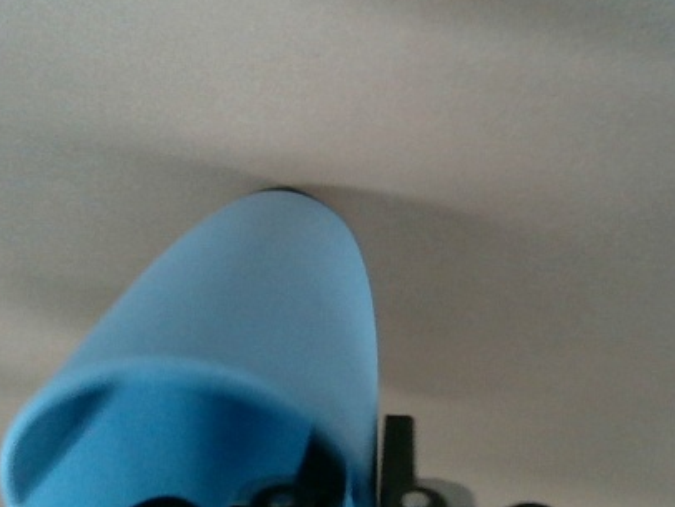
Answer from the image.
<question>Where in the image do you see the small light-blue tapered plastic cup, and how far from the camera (in mm)?</question>
<answer>[218, 379], 124 mm</answer>
